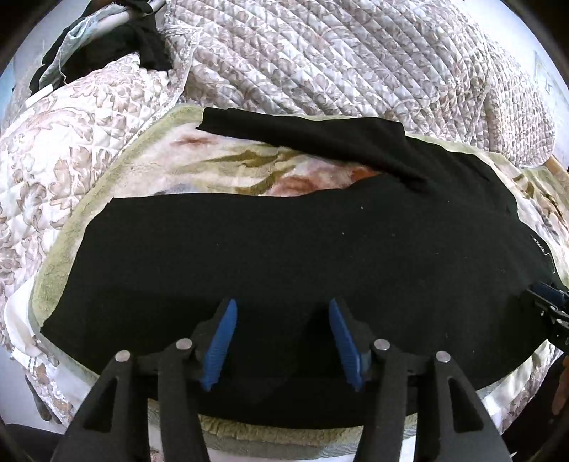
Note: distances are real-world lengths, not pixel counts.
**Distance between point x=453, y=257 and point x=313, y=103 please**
41.2 cm

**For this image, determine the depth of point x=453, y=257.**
14.2 cm

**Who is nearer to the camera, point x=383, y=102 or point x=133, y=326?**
point x=133, y=326

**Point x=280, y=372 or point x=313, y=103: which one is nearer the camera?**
point x=280, y=372

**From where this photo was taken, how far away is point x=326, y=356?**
10.3 cm

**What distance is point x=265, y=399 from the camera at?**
9.0 cm

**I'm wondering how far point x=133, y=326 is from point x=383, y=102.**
56.4 cm

